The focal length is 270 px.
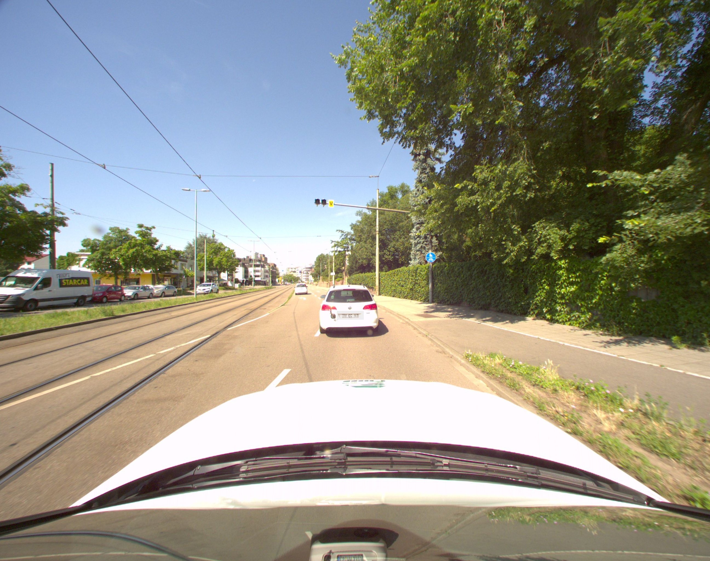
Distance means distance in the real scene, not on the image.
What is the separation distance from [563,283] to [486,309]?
3.47 meters

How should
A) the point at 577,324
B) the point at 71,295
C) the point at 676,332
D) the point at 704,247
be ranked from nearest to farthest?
1. the point at 704,247
2. the point at 676,332
3. the point at 577,324
4. the point at 71,295

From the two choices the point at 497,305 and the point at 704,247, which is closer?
the point at 704,247

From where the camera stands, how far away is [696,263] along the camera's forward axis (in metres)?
5.44

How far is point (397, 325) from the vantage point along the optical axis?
874 centimetres

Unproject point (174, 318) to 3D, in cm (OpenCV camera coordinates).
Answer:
(-812, 170, 1159)

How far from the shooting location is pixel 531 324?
7746 millimetres

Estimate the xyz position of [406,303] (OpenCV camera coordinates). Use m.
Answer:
(2.68, 1.40, 15.15)

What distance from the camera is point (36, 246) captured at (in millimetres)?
17712

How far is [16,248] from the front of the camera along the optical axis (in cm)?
1712

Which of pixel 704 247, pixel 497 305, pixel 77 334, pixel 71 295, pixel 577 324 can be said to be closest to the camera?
pixel 704 247

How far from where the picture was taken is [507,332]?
23.0 ft

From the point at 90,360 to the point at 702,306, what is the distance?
1262 centimetres

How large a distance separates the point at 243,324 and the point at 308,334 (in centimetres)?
386

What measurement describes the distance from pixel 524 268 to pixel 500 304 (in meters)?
1.97

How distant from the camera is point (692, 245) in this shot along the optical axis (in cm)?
567

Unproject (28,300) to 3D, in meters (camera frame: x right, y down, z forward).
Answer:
(-19.75, 1.28, 15.84)

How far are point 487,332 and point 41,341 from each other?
38.6ft

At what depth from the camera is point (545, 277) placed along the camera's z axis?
8682 millimetres

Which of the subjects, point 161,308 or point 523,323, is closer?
point 523,323

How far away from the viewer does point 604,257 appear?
671cm

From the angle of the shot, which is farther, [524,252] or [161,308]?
[161,308]

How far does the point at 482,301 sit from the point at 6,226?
2917 centimetres
